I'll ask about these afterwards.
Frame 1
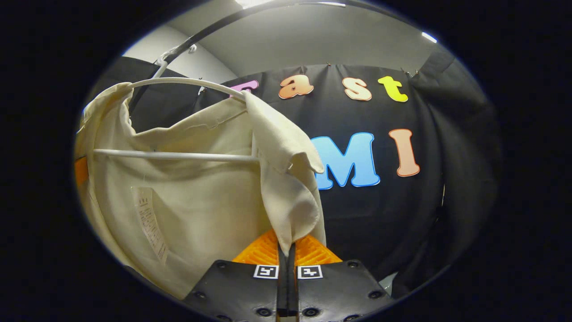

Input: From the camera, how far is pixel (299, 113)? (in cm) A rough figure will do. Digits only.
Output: 78
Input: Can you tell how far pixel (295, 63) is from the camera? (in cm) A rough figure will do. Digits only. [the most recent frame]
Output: 188
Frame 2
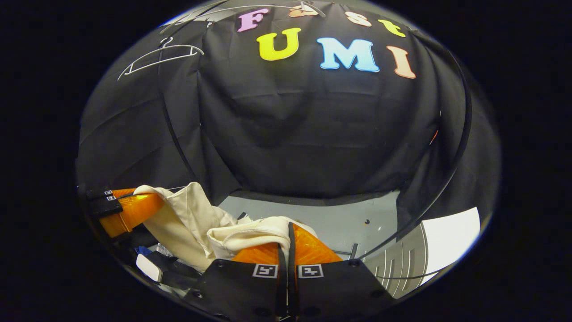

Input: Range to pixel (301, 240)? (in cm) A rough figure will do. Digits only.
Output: 10
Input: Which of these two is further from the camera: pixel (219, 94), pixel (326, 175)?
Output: pixel (326, 175)
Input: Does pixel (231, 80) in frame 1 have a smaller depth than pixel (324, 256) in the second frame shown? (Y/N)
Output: N.
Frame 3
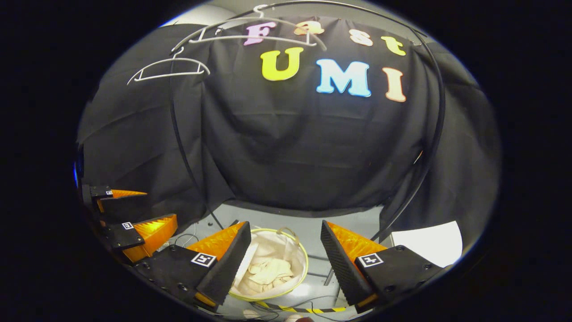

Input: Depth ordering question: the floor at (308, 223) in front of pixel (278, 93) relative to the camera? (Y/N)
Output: N.
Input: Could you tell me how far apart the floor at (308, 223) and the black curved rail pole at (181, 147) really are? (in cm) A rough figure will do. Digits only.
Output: 110
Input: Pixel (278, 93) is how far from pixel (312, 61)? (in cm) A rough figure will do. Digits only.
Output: 36
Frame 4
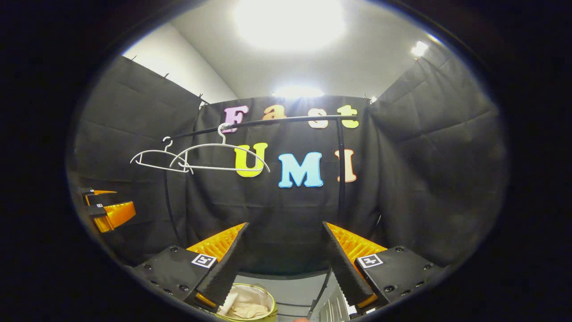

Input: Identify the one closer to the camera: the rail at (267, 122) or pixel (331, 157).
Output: rail at (267, 122)
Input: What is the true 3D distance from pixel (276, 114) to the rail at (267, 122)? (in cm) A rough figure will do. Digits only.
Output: 88
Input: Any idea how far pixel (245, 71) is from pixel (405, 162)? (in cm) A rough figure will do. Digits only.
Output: 301
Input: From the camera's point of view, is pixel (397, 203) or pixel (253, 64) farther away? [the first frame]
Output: pixel (253, 64)
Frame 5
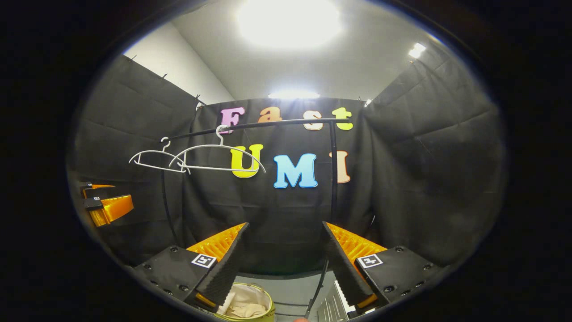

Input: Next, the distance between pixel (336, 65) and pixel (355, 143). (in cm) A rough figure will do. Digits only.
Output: 192
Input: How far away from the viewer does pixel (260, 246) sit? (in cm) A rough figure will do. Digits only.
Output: 100
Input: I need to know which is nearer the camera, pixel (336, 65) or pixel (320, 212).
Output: pixel (320, 212)
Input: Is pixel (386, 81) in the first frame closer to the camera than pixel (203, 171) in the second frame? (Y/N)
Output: Y.
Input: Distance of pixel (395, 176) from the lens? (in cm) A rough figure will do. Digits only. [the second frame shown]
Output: 92
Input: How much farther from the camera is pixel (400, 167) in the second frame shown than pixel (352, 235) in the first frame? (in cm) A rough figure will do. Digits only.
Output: 27
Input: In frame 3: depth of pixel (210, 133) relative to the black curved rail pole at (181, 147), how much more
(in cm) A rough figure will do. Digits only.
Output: 45
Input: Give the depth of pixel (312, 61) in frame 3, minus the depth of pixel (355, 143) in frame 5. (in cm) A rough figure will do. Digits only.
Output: -49
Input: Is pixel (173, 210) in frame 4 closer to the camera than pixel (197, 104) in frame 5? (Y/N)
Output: Y.
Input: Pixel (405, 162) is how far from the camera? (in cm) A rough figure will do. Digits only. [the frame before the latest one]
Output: 73
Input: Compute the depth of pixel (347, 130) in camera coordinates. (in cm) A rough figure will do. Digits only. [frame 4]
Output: 117
